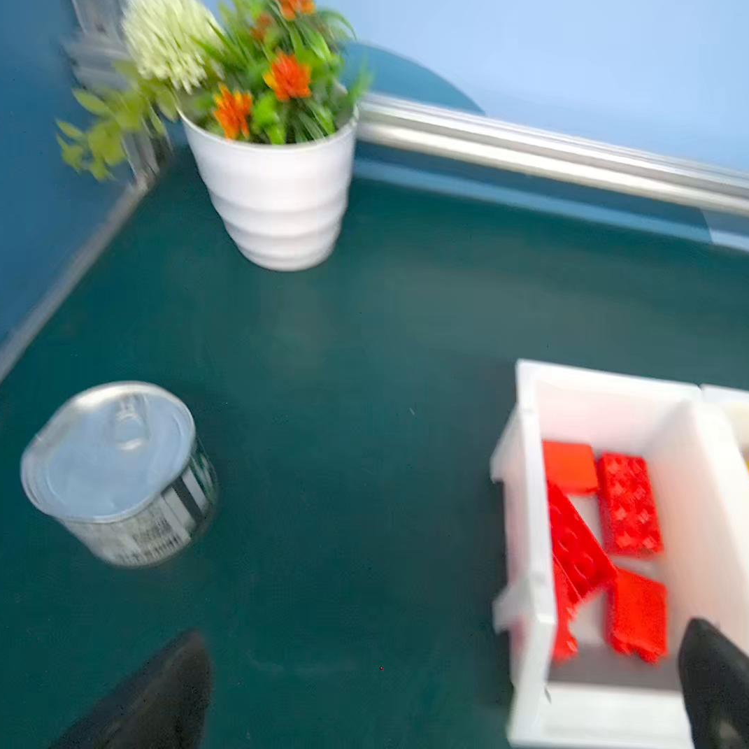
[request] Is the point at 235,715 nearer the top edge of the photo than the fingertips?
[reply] No
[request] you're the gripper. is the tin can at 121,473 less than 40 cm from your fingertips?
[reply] Yes
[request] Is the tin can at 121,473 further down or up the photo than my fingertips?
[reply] Up
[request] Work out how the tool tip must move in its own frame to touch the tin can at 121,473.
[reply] 15.0 cm left, 5.7 cm down, 11.8 cm forward
